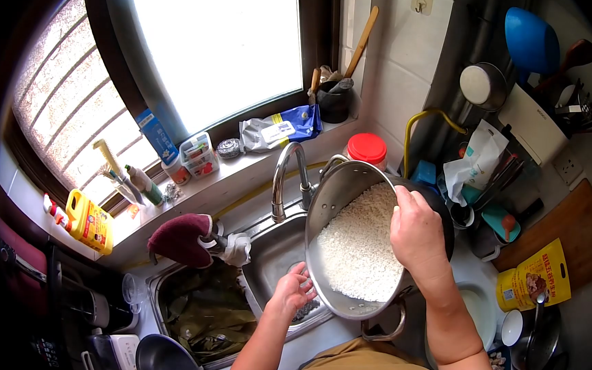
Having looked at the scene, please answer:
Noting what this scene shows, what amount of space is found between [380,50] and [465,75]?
26.1cm

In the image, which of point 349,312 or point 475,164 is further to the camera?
point 475,164

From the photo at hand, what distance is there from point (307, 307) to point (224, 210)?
42.2 cm

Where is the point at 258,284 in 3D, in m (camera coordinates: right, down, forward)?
(-0.137, 0.339, 0.662)

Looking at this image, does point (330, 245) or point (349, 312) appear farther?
point (330, 245)

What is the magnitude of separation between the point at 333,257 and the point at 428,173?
0.399 m

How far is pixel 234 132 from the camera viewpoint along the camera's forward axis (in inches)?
24.49

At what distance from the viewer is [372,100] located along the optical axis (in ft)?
2.031

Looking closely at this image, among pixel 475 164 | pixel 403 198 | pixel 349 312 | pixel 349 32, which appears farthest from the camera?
pixel 349 32

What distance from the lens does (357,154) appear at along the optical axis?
1.869ft

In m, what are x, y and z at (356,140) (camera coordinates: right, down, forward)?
(0.171, -0.131, 0.582)

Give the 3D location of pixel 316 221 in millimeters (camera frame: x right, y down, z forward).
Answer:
(53, 95, 542)

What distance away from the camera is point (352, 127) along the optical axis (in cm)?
71.2

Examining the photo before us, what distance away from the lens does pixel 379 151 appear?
1.843 ft

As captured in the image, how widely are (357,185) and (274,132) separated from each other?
29.6 cm

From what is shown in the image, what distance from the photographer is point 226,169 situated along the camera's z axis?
61.6 centimetres

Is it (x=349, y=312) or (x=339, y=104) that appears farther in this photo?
(x=339, y=104)

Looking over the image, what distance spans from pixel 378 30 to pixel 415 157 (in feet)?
1.426

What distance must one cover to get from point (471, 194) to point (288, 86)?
0.659m

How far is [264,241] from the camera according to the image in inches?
28.00

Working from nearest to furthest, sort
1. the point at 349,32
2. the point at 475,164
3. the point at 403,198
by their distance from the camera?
1. the point at 403,198
2. the point at 475,164
3. the point at 349,32

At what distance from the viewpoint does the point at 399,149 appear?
61.8 centimetres

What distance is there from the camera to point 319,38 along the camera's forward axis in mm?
568
